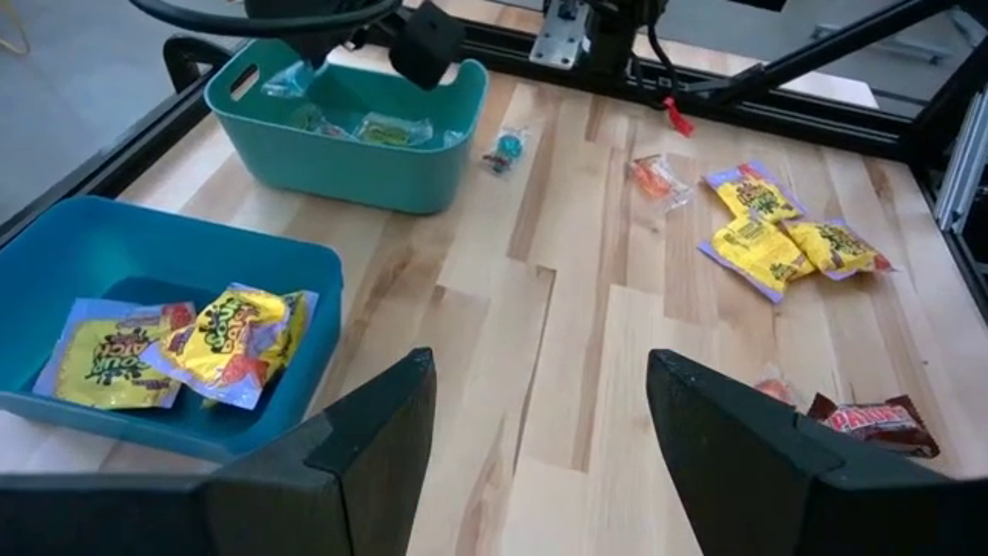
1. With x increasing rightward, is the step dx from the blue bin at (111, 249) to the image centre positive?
yes
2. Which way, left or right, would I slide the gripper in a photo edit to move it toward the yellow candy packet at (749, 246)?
right
